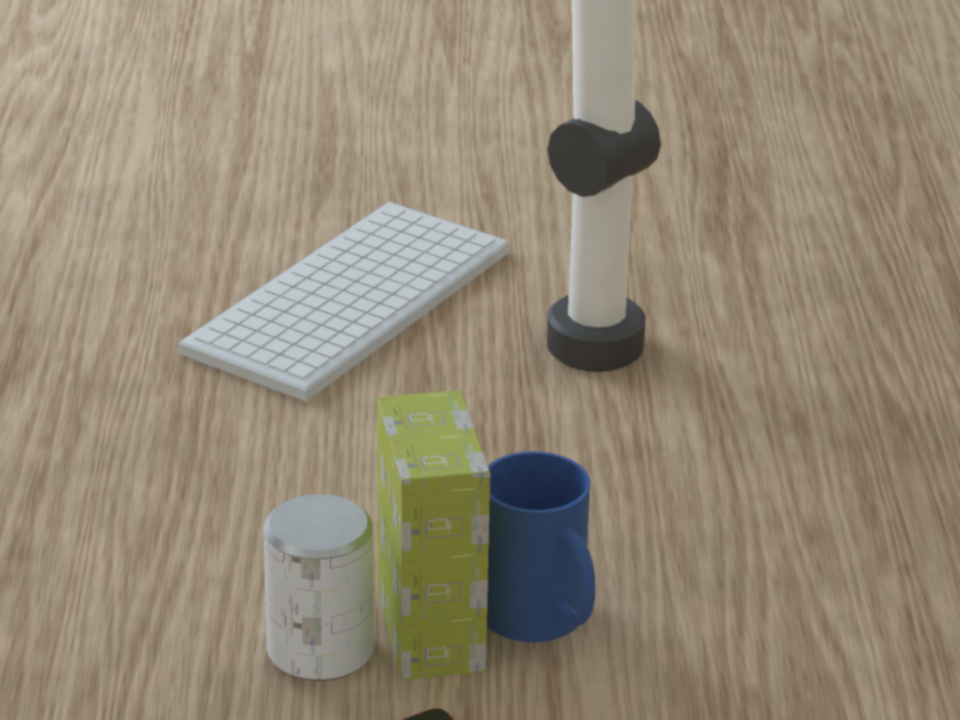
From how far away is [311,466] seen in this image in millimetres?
2058

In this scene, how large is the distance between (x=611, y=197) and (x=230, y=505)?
0.39 m

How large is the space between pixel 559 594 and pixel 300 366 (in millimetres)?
390

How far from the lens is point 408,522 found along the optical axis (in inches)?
69.46

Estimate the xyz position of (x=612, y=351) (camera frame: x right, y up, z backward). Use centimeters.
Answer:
(10.8, 0.7, -217.2)

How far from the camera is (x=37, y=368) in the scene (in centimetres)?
217.5

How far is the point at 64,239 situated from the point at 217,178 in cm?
17.4

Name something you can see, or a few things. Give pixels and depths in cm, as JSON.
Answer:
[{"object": "box", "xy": [432, 534], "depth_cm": 177.3}, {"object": "keyboard", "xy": [344, 301], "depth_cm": 224.2}]

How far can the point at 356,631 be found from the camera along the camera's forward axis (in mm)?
1817

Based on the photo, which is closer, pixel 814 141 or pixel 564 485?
pixel 564 485

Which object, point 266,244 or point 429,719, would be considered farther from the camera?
point 266,244

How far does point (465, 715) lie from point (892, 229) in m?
0.80

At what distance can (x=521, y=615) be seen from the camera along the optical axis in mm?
1861

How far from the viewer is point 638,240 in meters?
2.38

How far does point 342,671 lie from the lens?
182.6 cm

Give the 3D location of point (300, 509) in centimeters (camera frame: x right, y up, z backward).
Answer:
(-12.2, -10.2, -181.4)

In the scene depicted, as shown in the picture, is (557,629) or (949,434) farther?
(949,434)

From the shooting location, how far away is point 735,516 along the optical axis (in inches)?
79.11
